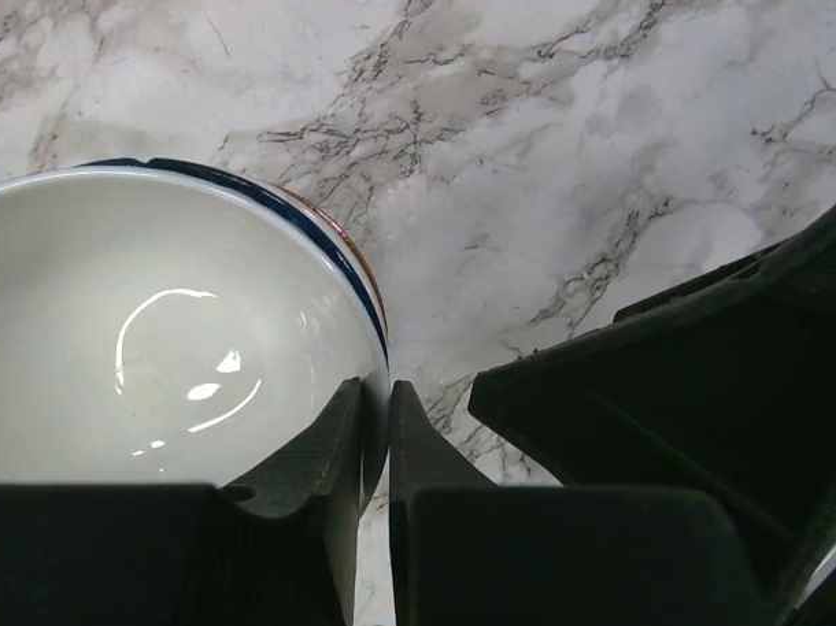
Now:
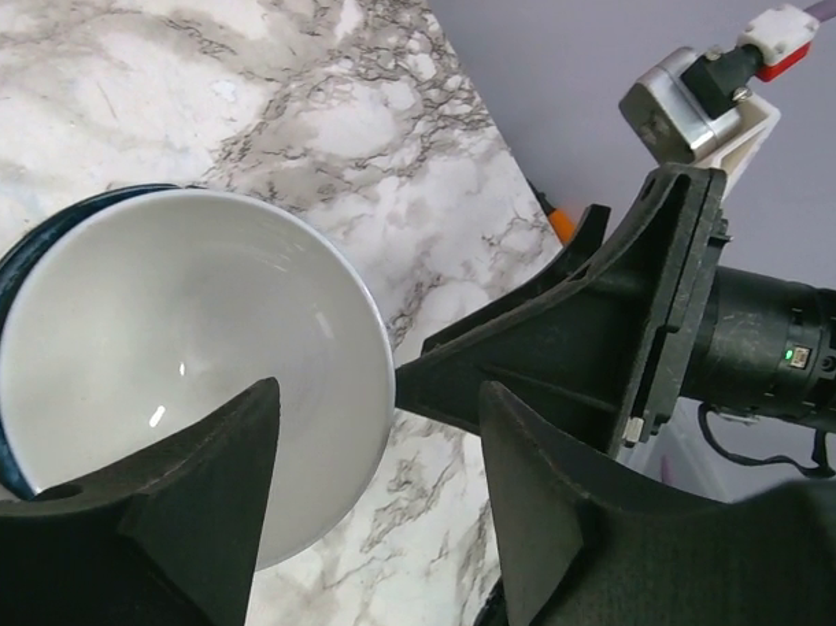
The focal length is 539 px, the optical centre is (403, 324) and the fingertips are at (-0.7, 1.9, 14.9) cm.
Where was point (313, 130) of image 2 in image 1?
[473, 18]
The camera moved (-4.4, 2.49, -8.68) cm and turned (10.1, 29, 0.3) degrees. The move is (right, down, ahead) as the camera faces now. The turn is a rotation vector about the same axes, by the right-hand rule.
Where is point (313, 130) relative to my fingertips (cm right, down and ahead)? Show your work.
Match in image 1: (473, 18)
Lens distortion: small
Corrected for the turn = (473, 18) rotated by (-10.1, -29, -0.3) degrees = (193, 120)
Parallax in x = 193 − 313 = -120 px
Pixels from centre = 193 − 403 = -210 px
Depth = (focal length × move right − pixels from centre × move ahead) ÷ parallax = (539 × (-4.4) − (-210) × (-8.68)) ÷ (-120) = (-2371.6 − 1822.8) ÷ (-120) = -4194.4 ÷ (-120) = 35.0 cm
Right of the camera = (x − centre x) × depth ÷ focal length = (313 − 403) × 35.0 ÷ 539 = -5.8 cm
Down from the camera = (y − centre y) × depth ÷ focal length = (130 − 324) × 35.0 ÷ 539 = -12.6 cm
From the fingertips = (right, down, depth) − fingertips = (-5.8, -12.6, 35.0) − (-0.7, 1.9, 14.9) = (-5.1, -14.5, 20.1) cm
Would closing now pinch that exact spot? no
